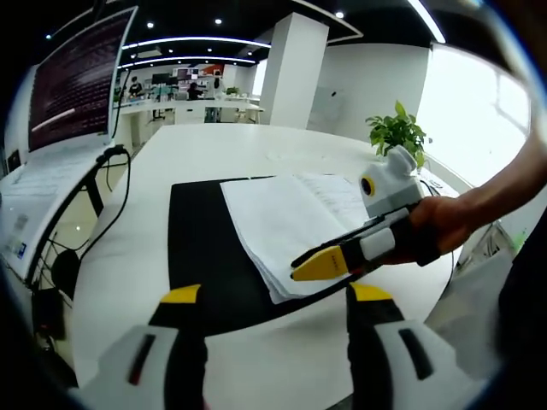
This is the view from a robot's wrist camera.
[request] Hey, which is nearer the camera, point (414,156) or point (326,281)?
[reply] point (326,281)
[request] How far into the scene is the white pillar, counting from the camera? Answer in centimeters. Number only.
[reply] 228.2
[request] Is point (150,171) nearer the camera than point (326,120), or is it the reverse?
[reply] point (150,171)
